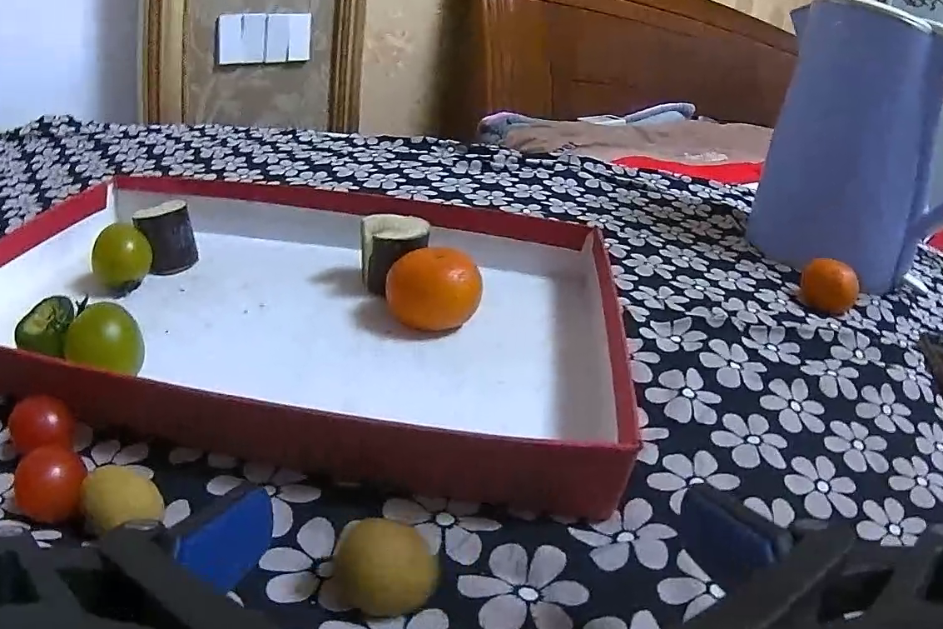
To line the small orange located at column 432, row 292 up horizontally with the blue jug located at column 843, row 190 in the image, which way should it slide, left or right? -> right
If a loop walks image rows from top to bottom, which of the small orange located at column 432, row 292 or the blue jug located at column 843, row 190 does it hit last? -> the small orange
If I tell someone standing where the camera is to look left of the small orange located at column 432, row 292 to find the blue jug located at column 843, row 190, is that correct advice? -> no
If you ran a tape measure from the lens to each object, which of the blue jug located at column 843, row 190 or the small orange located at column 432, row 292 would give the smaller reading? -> the small orange
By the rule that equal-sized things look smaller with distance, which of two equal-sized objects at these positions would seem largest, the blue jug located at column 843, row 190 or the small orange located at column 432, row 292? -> the small orange
